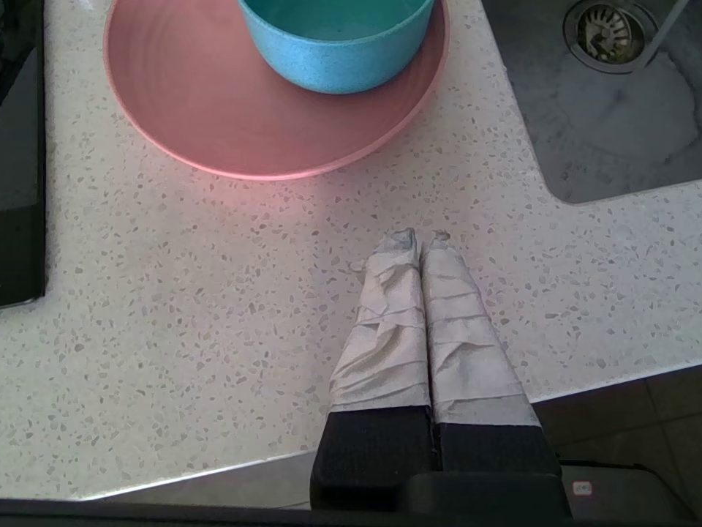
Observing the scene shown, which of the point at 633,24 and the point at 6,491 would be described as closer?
the point at 6,491

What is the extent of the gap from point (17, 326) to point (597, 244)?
33.3 centimetres

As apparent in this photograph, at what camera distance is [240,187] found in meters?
0.289

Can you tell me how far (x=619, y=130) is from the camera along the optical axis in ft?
0.979

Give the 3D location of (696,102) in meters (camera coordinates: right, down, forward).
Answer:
(0.228, -0.106, 0.304)

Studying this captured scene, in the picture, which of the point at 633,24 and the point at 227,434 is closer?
the point at 227,434

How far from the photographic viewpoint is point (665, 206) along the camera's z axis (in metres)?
0.281

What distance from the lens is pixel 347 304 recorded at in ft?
0.874

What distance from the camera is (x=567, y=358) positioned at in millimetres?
255

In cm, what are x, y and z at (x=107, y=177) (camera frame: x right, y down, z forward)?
(-14.8, -5.2, 29.3)

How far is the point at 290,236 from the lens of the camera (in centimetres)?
28.0

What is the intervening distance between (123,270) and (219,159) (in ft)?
0.274

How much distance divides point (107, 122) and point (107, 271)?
9.9 centimetres

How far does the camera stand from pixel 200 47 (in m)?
0.309

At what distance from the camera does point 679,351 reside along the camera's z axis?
255 millimetres

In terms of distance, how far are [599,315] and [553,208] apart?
6.8 cm

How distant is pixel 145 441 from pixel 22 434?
0.065 metres

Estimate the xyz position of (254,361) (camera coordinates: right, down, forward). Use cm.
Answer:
(-5.2, 5.3, 25.8)

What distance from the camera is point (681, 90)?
307 mm

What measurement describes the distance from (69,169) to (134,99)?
0.201ft
